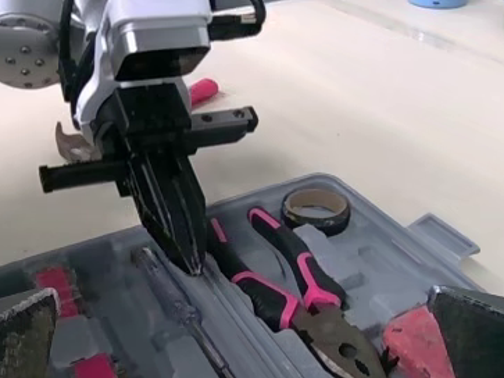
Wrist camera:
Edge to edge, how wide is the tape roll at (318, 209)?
The tape roll at (318, 209) measures 4.1 centimeters across.
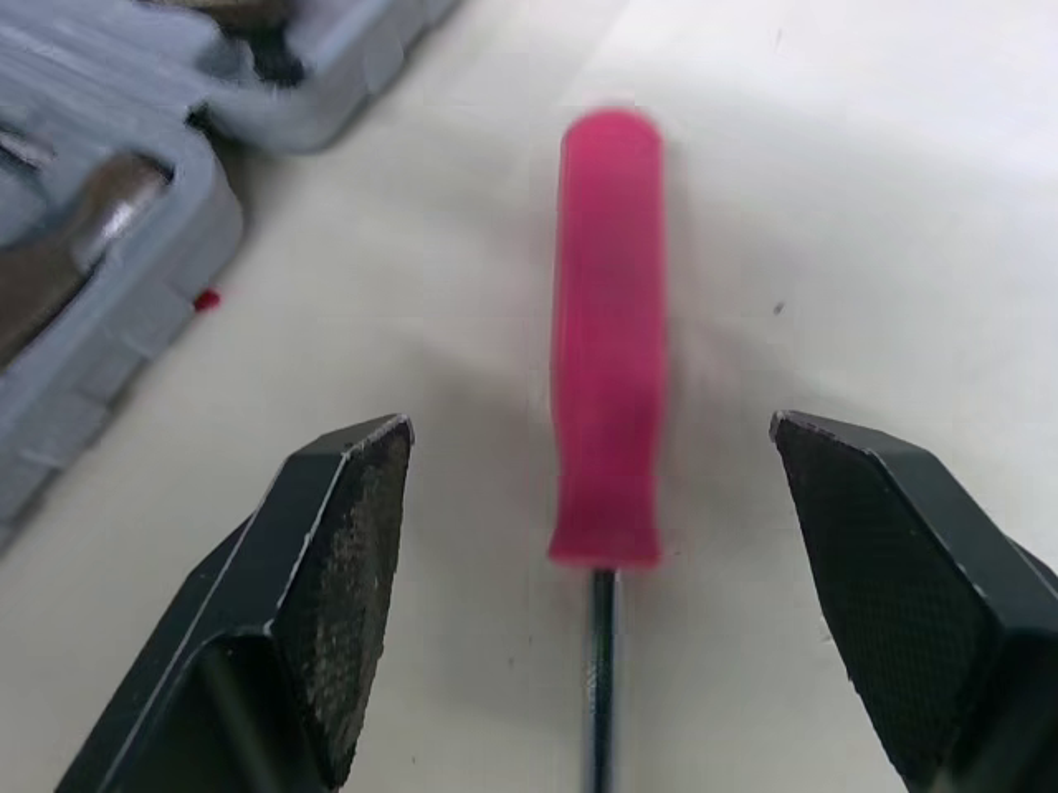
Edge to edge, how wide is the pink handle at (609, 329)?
The pink handle at (609, 329) measures 1.9 centimeters across.
